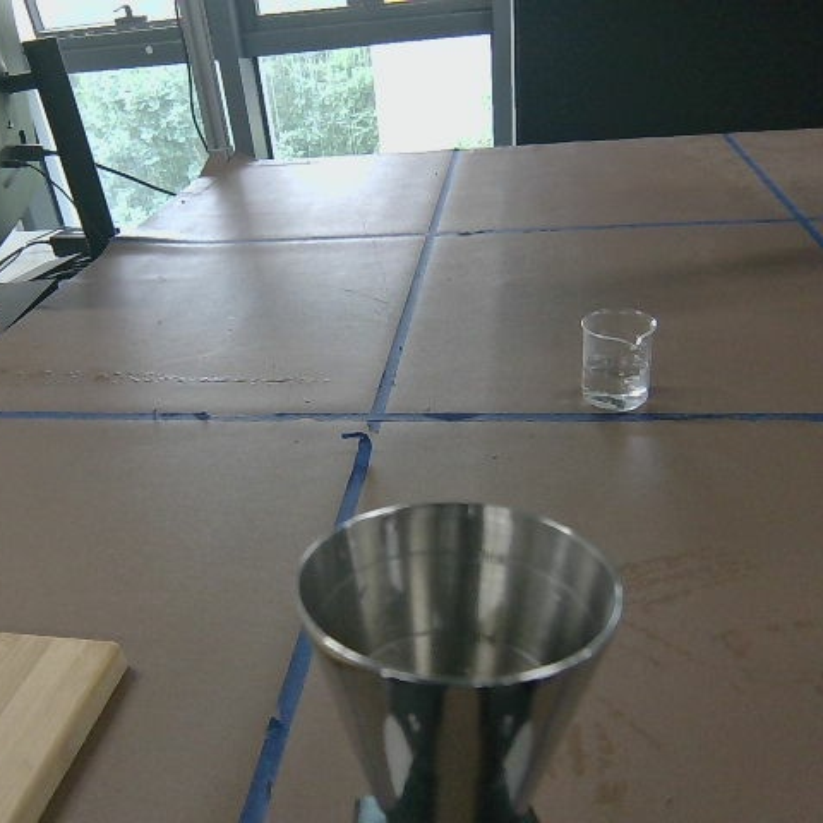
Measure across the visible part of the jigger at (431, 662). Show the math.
Actual size ≈ 6.1 cm
Edge pixels: (321, 662), (595, 662)
Size in pixels = 595 − 321 = 274 px
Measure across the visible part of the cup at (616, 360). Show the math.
Actual size ≈ 4.5 cm
Edge pixels: (583, 360), (650, 360)
Size in pixels = 650 − 583 = 67 px
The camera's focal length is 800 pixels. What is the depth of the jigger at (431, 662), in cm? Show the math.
Distance from the camera = focal length × actual size ÷ size in pixels = 800 × 6.1 ÷ 274 = 17.8 cm
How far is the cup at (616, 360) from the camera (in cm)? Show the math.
Distance from the camera = focal length × actual size ÷ size in pixels = 800 × 4.5 ÷ 67 = 53.7 cm
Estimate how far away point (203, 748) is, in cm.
35.5
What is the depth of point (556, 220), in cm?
92.3
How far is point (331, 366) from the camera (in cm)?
66.3
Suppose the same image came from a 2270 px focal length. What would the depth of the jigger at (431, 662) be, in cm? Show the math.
Distance from the camera = focal length × actual size ÷ size in pixels = 2270 × 6.1 ÷ 274 = 50.5 cm
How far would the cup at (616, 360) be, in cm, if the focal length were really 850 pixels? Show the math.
Distance from the camera = focal length × actual size ÷ size in pixels = 850 × 4.5 ÷ 67 = 57.1 cm
